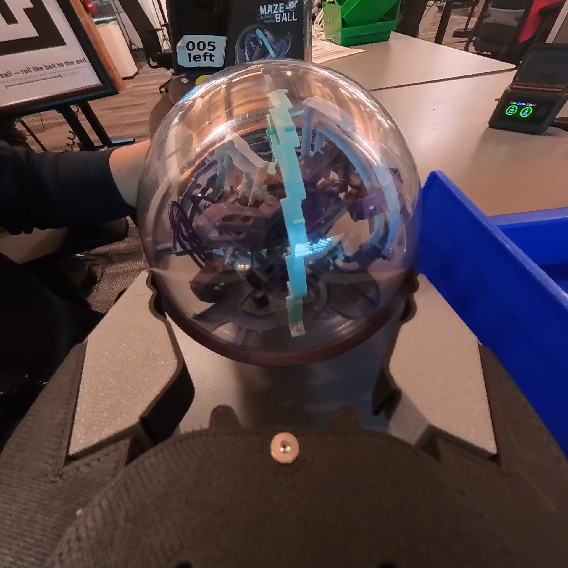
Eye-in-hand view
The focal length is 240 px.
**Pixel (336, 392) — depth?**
~0.164 meters

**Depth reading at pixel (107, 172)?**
~0.318 meters

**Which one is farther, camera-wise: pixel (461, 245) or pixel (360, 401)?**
pixel (360, 401)

